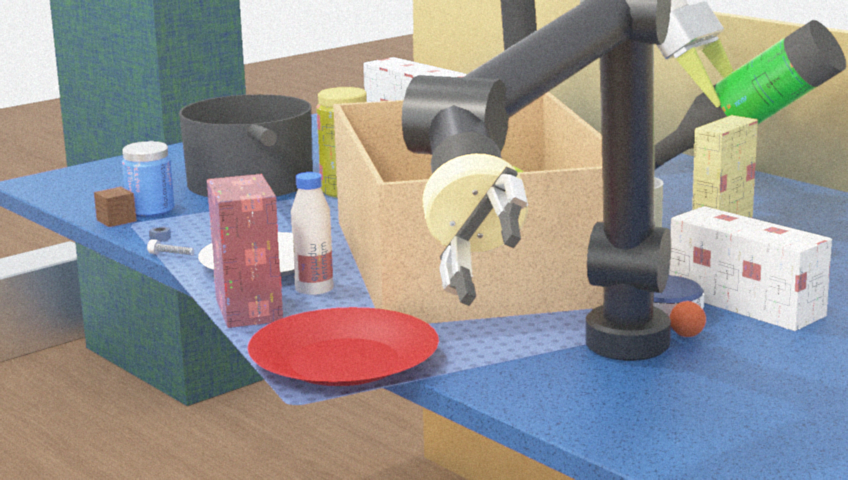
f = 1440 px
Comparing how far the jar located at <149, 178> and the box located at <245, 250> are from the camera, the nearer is the box.
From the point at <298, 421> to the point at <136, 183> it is 1.29 metres.
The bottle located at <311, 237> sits 1.73 metres from the camera.
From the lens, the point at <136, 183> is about 2.05 metres away.
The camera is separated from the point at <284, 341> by 1.59 metres.
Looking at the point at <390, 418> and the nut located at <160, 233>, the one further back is the point at <390, 418>.
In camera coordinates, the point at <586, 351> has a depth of 1.57 metres.
